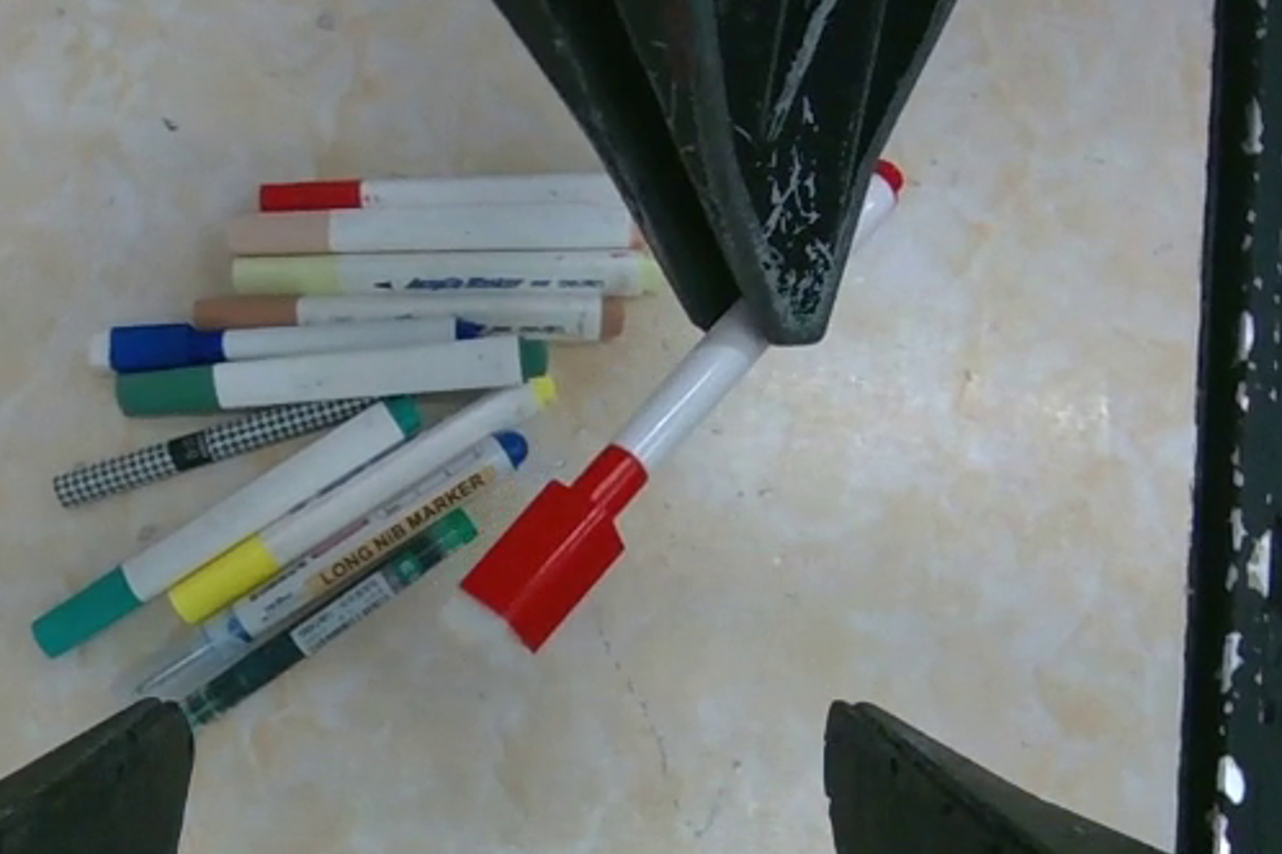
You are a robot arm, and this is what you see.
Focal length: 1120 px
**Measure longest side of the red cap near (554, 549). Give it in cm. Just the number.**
3.3

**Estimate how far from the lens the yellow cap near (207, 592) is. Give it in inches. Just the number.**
12.0

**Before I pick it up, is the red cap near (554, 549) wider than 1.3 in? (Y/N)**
N

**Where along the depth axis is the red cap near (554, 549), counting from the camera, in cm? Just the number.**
16.9

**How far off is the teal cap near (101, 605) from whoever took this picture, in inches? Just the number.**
12.0

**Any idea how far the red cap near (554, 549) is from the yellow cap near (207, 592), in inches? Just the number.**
6.4

